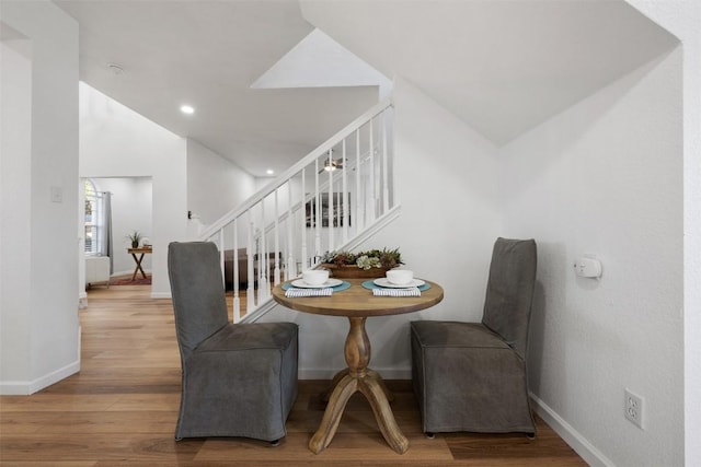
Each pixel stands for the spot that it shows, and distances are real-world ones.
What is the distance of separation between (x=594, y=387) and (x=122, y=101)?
16.0 feet

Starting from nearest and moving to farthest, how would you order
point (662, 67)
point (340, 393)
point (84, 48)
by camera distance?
point (662, 67) → point (340, 393) → point (84, 48)

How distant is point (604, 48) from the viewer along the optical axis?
1122 millimetres

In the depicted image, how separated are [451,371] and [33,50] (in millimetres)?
3117

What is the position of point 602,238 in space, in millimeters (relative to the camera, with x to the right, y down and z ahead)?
(1044, 23, 1285)

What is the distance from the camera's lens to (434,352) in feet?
4.98

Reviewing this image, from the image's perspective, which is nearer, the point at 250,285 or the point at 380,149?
the point at 250,285

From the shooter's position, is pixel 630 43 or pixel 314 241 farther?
pixel 314 241

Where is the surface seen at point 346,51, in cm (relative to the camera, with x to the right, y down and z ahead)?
(-4, -195, 333)

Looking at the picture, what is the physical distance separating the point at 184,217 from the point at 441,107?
4.26m

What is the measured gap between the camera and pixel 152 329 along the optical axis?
3221 millimetres

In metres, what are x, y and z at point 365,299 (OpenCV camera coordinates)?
(0.06, 0.29, 1.35)

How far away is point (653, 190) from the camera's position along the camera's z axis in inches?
41.7

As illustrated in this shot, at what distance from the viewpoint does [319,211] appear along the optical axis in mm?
2355

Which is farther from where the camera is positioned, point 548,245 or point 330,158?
point 330,158

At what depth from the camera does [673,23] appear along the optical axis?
0.96m

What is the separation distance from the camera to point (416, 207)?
2.19 meters

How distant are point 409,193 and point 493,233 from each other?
2.15ft

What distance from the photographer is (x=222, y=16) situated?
2273 mm

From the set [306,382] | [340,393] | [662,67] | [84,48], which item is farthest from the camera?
[84,48]

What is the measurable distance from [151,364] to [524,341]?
8.37 feet

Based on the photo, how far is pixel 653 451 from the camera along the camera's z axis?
1.06 m

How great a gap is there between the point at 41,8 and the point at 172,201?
3.12 meters
